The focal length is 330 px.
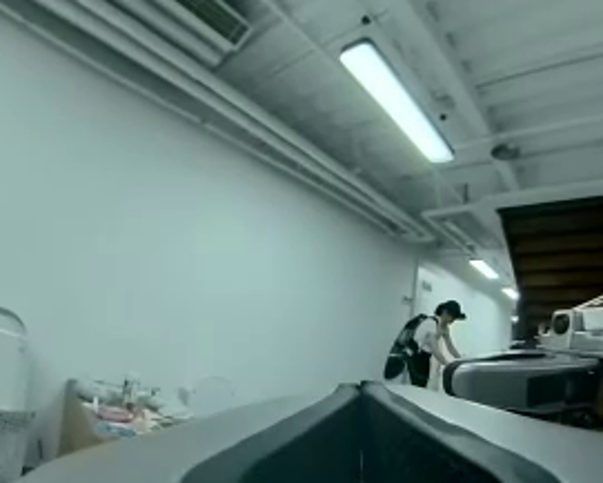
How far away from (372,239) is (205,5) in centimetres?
283.3

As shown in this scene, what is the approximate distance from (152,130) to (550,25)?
248.1 cm

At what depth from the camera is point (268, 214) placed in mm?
2746

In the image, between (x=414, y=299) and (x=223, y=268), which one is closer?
(x=223, y=268)

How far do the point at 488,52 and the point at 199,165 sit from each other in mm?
2042

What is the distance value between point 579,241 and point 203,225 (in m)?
3.57

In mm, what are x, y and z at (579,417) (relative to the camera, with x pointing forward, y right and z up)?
(169, 182, -124)

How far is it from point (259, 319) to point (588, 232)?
332.8 cm

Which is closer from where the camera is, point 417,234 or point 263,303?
point 263,303

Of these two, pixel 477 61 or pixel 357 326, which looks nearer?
pixel 477 61

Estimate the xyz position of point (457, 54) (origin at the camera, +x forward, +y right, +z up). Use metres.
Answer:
(1.661, 0.897, 1.102)

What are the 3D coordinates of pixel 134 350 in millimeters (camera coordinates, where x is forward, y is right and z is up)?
(1963, -1029, -673)

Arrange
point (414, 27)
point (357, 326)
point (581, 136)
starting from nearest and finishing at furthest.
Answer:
point (414, 27) < point (581, 136) < point (357, 326)

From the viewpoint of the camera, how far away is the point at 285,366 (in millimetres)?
2735

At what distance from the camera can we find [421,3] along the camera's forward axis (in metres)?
1.37

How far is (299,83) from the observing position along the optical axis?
2260 mm

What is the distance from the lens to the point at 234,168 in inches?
100.83

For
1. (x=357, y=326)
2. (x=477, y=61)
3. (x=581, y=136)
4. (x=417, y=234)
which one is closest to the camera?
(x=477, y=61)

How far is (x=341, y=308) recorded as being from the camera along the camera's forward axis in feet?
10.68

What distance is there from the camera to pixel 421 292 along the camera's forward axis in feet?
13.98

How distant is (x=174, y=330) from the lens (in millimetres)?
2150

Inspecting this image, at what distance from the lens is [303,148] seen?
2.42 m

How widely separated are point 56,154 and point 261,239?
1.54m
